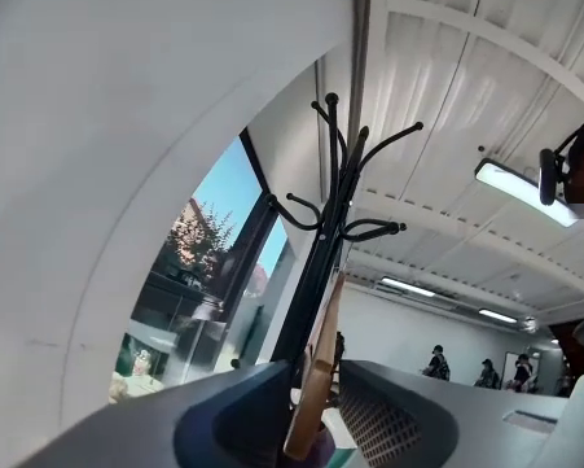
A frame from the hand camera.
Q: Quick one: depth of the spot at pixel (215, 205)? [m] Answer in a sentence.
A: The spot at pixel (215, 205) sits about 0.84 m away.
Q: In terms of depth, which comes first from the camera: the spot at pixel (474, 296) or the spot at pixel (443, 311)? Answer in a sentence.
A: The spot at pixel (474, 296) is in front.
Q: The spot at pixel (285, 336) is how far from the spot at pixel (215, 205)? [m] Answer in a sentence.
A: It's about 0.70 m.
